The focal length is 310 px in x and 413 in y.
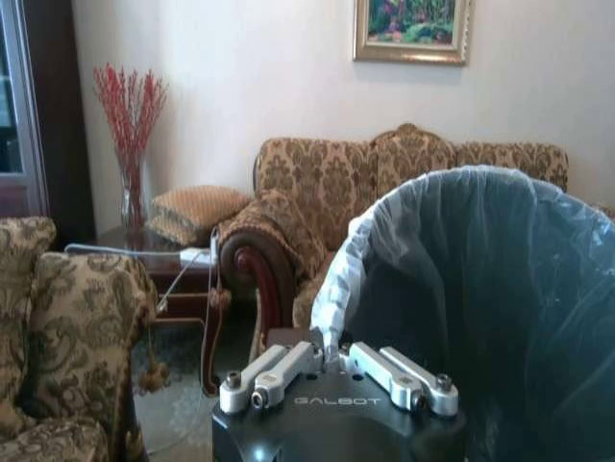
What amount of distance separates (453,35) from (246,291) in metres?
1.954

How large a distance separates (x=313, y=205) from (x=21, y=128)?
1594mm

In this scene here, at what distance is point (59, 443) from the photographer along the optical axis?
2.222 feet

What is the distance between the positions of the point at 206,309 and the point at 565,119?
106.75 inches

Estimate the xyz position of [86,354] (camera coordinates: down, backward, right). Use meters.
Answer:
(0.228, -0.788, -0.567)

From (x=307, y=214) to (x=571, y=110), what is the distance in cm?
209.9

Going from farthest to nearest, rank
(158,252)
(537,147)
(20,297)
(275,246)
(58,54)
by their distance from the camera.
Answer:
1. (537,147)
2. (58,54)
3. (158,252)
4. (275,246)
5. (20,297)

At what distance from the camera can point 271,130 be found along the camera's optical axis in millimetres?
2187

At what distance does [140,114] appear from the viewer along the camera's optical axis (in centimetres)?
198.6

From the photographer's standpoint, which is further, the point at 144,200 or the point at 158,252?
the point at 144,200

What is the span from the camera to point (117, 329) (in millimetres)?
820

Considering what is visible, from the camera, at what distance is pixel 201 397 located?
145.2cm

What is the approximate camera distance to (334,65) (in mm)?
2170

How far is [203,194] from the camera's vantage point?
5.928ft

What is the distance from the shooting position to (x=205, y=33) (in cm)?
206.3

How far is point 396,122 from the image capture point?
7.403ft

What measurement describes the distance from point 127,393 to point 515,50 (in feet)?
9.049

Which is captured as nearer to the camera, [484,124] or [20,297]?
[20,297]

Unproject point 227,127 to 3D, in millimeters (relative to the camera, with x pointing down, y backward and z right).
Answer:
(-554, -2157, -577)

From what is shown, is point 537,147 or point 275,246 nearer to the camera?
point 275,246

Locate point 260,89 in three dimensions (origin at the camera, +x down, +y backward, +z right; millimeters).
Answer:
(-748, -2144, -343)

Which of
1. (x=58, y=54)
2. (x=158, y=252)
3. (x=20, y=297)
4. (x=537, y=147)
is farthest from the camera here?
(x=537, y=147)

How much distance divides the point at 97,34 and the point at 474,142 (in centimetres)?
252.5
